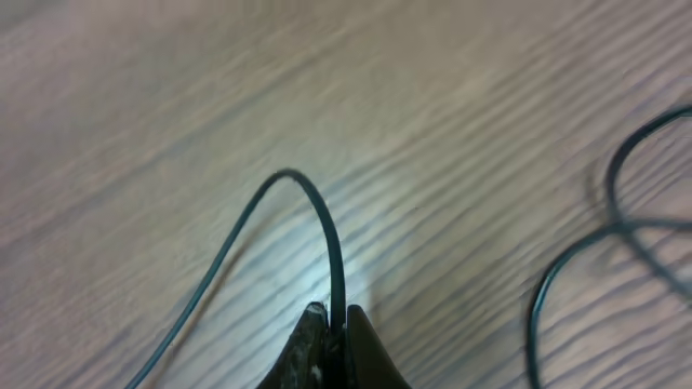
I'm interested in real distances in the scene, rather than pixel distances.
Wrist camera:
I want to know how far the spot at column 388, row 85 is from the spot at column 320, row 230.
4.0 inches

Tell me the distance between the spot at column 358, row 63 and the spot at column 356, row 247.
4.7 inches

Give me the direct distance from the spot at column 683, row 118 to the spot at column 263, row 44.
10.2 inches

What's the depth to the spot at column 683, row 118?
7.8 inches

